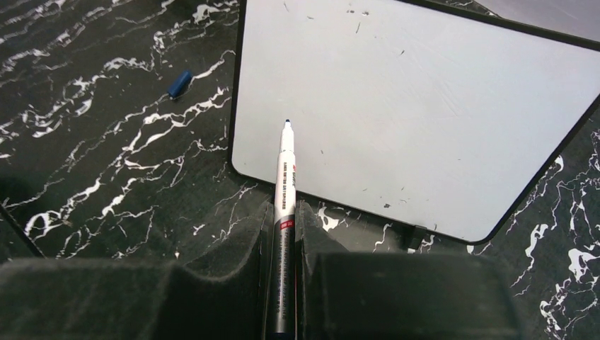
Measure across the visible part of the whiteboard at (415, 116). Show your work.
Actual size ≈ 28.3 cm
Opposite edges: (237, 71), (554, 151)
Size in the image = √((554 - 237)² + (151 - 71)²) = 327 px
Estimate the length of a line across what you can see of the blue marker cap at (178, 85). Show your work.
Actual size ≈ 4.2 cm
Opposite edges: (170, 95), (190, 72)
Size in the image = √((190 - 170)² + (95 - 72)²) = 30 px
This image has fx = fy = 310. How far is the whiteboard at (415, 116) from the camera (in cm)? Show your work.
Distance from the camera = focal length × actual size / size in the image = 310 × 28.3 / 327 = 26.8 cm
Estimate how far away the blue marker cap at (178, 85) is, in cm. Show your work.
Distance from the camera = focal length × actual size / size in the image = 310 × 4.2 / 30 = 43.4 cm
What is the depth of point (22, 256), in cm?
32.6
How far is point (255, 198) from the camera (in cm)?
36.5
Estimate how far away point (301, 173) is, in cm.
31.9
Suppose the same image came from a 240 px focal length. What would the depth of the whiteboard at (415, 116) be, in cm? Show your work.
Distance from the camera = focal length × actual size / size in the image = 240 × 28.3 / 327 = 20.8 cm
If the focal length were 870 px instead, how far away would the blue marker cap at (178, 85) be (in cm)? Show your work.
Distance from the camera = focal length × actual size / size in the image = 870 × 4.2 / 30 = 121.8 cm
